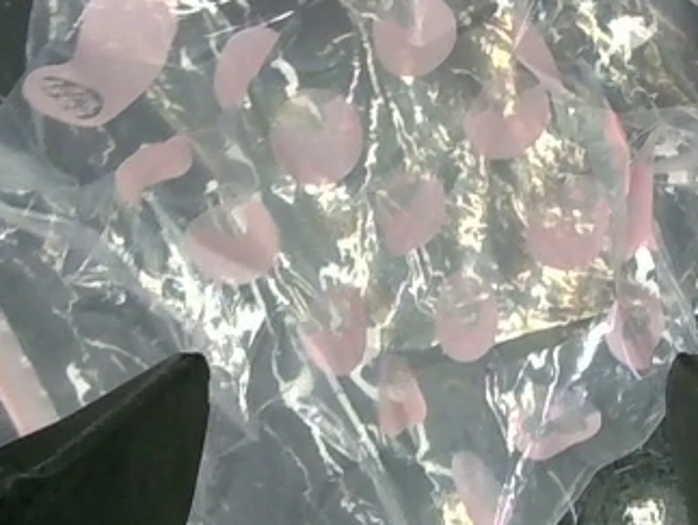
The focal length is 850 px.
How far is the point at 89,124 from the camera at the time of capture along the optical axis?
0.257 m

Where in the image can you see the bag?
(415, 189)

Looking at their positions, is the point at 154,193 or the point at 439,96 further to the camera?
the point at 154,193

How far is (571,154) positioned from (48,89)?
0.503 feet

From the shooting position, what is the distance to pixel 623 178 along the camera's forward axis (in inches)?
8.26

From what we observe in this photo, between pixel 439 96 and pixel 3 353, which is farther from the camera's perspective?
pixel 3 353

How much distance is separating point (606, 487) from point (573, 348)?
100 millimetres

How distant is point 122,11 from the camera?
0.828ft

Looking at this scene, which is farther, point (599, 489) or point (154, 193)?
point (599, 489)

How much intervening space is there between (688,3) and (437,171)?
0.264ft

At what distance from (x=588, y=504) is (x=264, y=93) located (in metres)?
0.188

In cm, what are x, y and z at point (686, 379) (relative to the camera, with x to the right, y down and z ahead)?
(5.7, 2.0, 13.8)

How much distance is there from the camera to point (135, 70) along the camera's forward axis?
0.254 meters

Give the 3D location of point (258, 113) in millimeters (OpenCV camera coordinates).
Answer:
(-26, -43, 248)

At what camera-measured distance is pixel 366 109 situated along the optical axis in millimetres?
240

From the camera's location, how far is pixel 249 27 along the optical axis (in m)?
0.244

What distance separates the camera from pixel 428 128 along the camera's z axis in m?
0.236

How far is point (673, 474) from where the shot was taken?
0.923 feet
